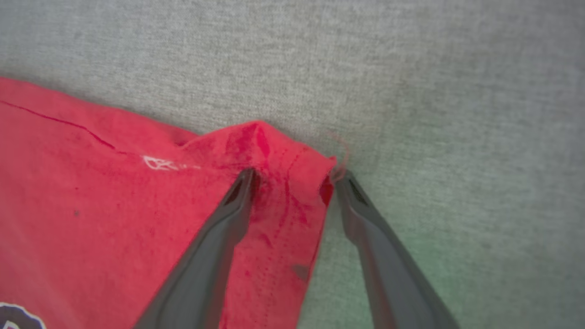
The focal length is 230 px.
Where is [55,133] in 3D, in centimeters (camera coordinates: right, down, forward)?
(-11.8, -1.4, 10.6)

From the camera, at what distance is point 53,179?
0.354ft

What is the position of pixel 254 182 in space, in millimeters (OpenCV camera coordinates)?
(-16, 9, 95)

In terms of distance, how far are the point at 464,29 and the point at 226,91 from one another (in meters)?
0.096

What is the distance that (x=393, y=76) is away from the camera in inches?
3.36

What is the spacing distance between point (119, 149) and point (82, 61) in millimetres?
52

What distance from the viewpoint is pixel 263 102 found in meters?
0.093

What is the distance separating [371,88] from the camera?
87mm

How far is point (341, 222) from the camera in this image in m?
0.092

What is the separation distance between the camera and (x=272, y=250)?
9.5 centimetres

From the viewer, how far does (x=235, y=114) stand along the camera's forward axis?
9.5cm

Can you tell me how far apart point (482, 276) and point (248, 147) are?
108 millimetres

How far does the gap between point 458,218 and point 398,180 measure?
0.027m

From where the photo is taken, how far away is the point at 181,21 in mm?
97

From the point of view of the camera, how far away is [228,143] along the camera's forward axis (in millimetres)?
91

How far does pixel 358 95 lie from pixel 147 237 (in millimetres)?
114

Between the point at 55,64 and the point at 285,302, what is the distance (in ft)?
0.544

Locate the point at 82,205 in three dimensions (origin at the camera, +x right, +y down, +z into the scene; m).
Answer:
(-0.104, 0.022, 0.108)
